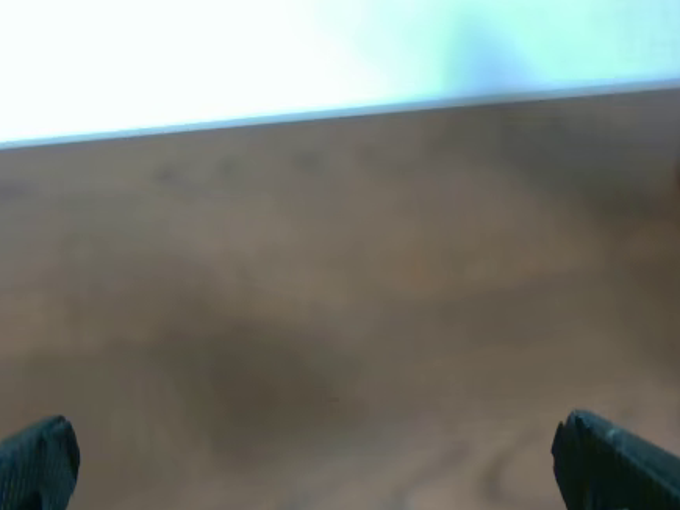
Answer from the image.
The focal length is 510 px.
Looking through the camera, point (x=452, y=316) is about 59.6 centimetres away.
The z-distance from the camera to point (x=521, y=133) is 82.4 centimetres.
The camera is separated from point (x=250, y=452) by 47.8 centimetres.
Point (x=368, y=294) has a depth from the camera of 60.3 centimetres.
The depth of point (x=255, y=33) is 66.8 centimetres.
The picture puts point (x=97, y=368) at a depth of 51.5 centimetres.
